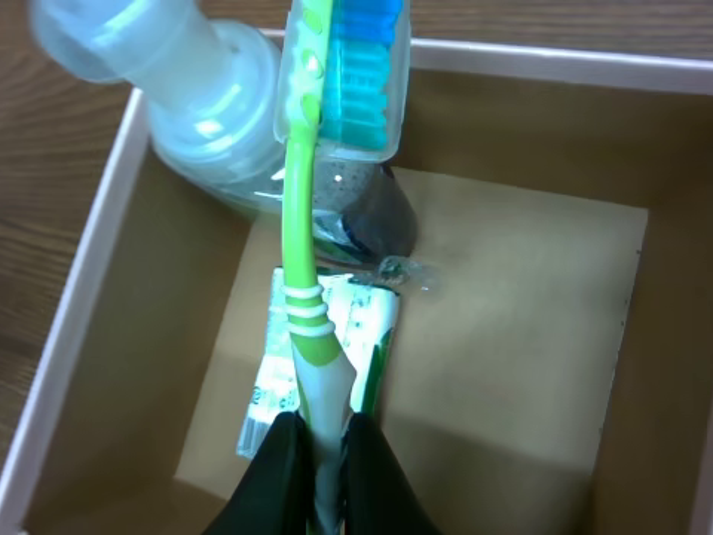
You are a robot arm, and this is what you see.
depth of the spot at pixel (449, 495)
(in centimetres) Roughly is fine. approx. 21 centimetres
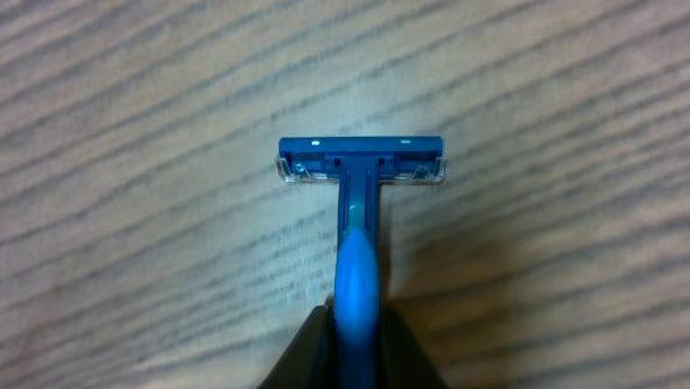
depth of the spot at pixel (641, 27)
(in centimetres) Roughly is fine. approx. 10 centimetres
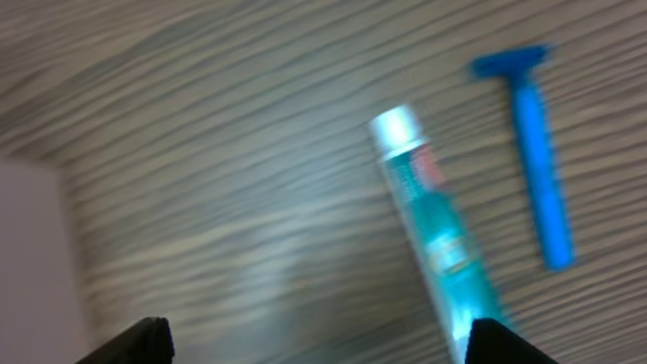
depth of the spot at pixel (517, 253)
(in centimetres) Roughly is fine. approx. 23 centimetres
